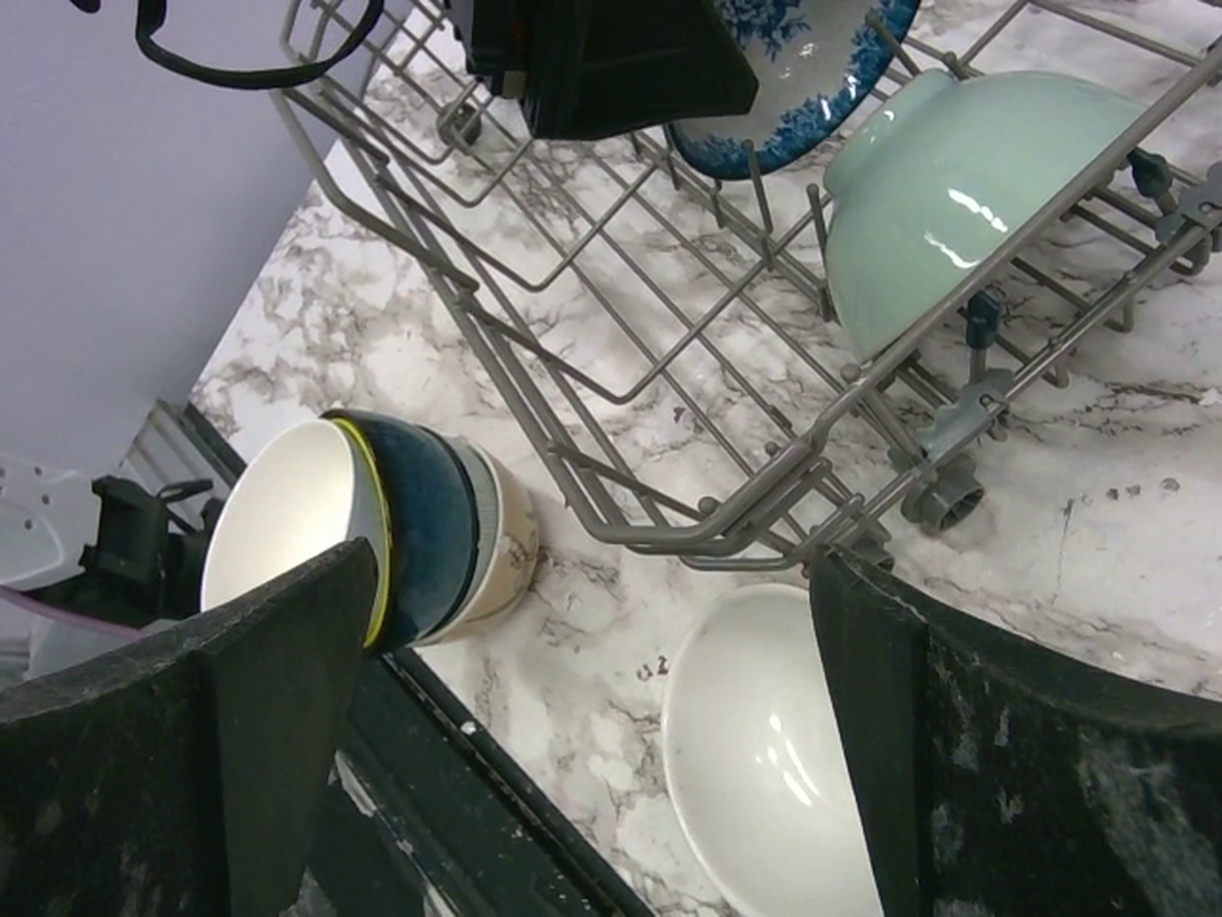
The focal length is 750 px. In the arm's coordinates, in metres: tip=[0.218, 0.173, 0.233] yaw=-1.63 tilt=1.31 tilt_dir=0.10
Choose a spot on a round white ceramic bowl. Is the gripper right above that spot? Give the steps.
Round white ceramic bowl: at (757, 772)
Going straight down, the gripper lands at: (873, 675)
Gap right in the picture ≈ -0.045 m
Gap up in the picture ≈ -0.039 m
Picture right, in the arm's axes = (cos(yaw), sin(yaw)) = (cos(-1.63), sin(-1.63)) = (-0.059, -0.998)
Picture up, in the arm's axes = (-sin(yaw), cos(yaw)) = (0.998, -0.059)
Move = gap right × picture right + gap up × picture up = -0.045 × (-0.059, -0.998) + (-0.039) × (0.998, -0.059) = (-0.036, 0.047) m
Target = tip + move = (0.218, 0.173) + (-0.036, 0.047) = (0.182, 0.220) m
Distance to move = √((-0.036)² + 0.047²) = 0.059 m
Lined up (within 0.02 m)? 0.059 ≥ 0.02, so no
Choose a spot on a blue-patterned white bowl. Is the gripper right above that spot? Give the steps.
Blue-patterned white bowl: at (816, 58)
Going straight down, the gripper lands at: (873, 675)
Gap right in the picture ≈ 0.040 m, after correcting for the viewing angle (in raw pixels, the point is left of the landing spot)
Gap up in the picture ≈ 0.222 m
Picture right, in the arm's axes = (cos(yaw), sin(yaw)) = (cos(-1.63), sin(-1.63)) = (-0.059, -0.998)
Picture up, in the arm's axes = (-sin(yaw), cos(yaw)) = (0.998, -0.059)
Move = gap right × picture right + gap up × picture up = 0.040 × (-0.059, -0.998) + 0.222 × (0.998, -0.059) = (0.219, -0.053) m
Target = tip + move = (0.218, 0.173) + (0.219, -0.053) = (0.437, 0.120) m
Distance to move = √(0.219² + (-0.053)²) = 0.225 m
Lined up (within 0.02 m)? 0.225 ≥ 0.02, so no
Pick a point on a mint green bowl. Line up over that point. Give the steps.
Mint green bowl: at (957, 161)
Going straight down, the gripper lands at: (873, 675)
Gap right in the picture ≈ 0.080 m
Gap up in the picture ≈ 0.129 m
Picture right, in the arm's axes = (cos(yaw), sin(yaw)) = (cos(-1.63), sin(-1.63)) = (-0.059, -0.998)
Picture up, in the arm's axes = (-sin(yaw), cos(yaw)) = (0.998, -0.059)
Move = gap right × picture right + gap up × picture up = 0.080 × (-0.059, -0.998) + 0.129 × (0.998, -0.059) = (0.124, -0.087) m
Target = tip + move = (0.218, 0.173) + (0.124, -0.087) = (0.342, 0.086) m
Distance to move = √(0.124² + (-0.087)²) = 0.151 m
Lined up before moving (within 0.02 m)? 0.151 ≥ 0.02, so no
